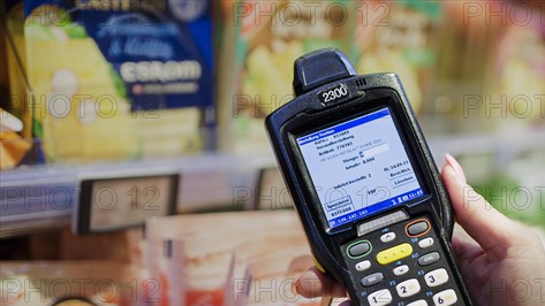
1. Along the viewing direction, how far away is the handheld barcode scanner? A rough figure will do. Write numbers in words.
Fifty-five centimetres
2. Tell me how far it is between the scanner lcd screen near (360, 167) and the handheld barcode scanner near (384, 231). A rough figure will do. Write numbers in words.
Four centimetres
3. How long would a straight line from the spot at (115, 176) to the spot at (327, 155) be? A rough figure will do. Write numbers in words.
Thirteen centimetres
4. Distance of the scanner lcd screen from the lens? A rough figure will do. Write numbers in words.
Fifty-five centimetres
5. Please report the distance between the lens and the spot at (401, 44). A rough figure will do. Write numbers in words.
Seventy-six centimetres
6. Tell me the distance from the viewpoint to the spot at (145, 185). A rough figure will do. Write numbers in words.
Sixty centimetres
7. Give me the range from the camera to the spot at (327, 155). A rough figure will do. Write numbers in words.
Fifty-four centimetres
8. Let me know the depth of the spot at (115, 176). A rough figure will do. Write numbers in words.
Fifty-eight centimetres
